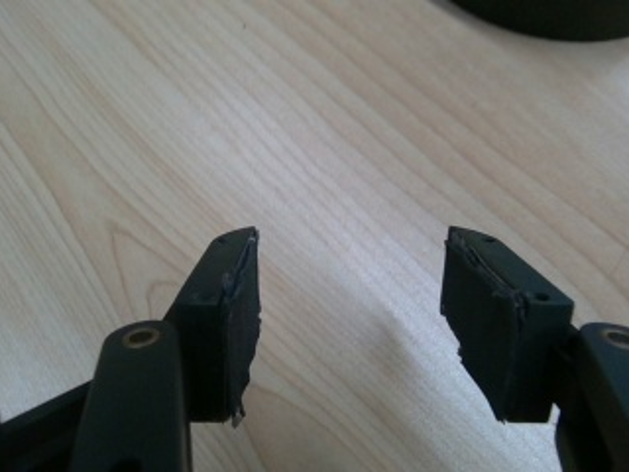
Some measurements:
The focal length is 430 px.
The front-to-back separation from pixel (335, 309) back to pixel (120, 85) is 0.037 m.
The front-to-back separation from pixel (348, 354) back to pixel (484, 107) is 0.031 m.
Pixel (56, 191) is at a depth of 0.171 m.
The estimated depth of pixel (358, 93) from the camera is 0.181 m.
